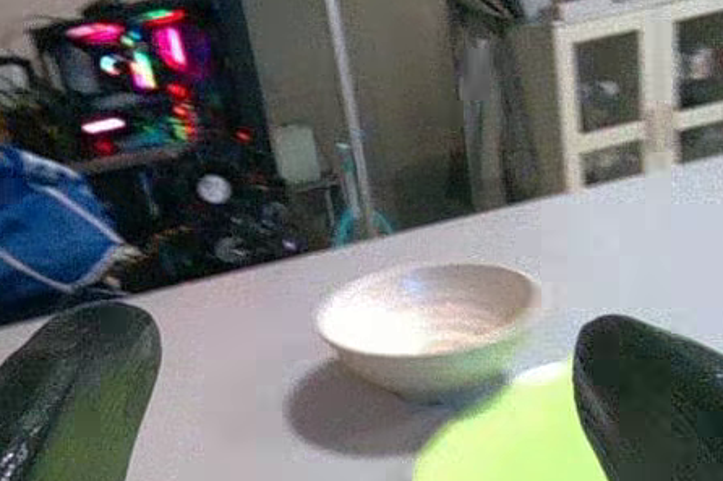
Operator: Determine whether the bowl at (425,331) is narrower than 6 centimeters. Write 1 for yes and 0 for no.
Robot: 0
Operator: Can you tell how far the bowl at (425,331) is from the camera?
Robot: 49.7 centimeters
